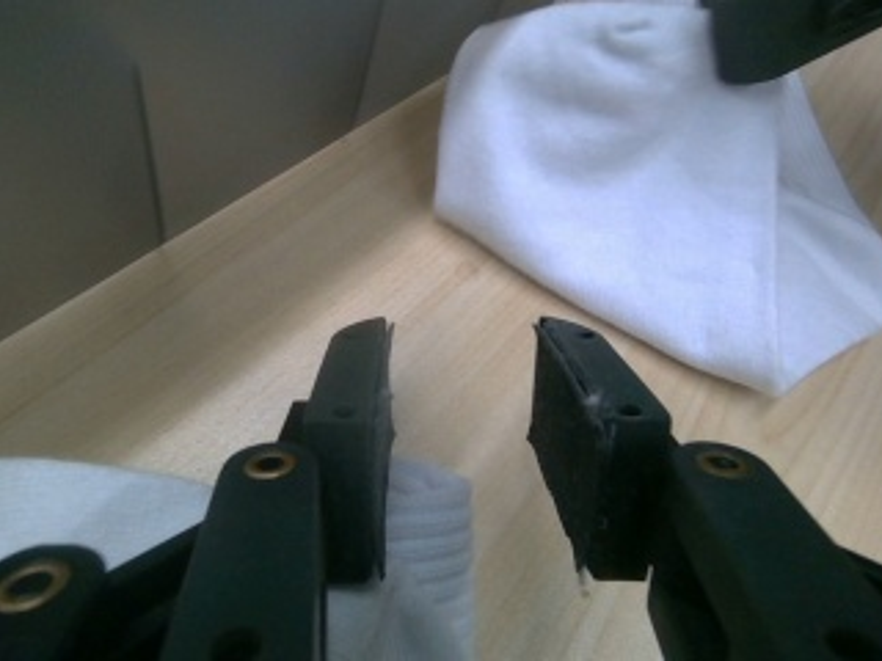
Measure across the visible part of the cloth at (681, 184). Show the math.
True span ≈ 6.2 cm
Edges: (598, 316), (744, 85)
Span in the image = sqrt((744 - 598)^2 + (316 - 85)^2) = 273 px
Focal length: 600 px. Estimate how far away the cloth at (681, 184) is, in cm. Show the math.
Depth = focal length * true span / span in the image = 600 * 6.2 / 273 = 13.6 cm
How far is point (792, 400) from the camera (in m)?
0.152
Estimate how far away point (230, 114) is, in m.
0.115
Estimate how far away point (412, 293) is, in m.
0.141
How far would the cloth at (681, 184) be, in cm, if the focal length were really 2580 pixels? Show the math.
Depth = focal length * true span / span in the image = 2580 * 6.2 / 273 = 58.6 cm
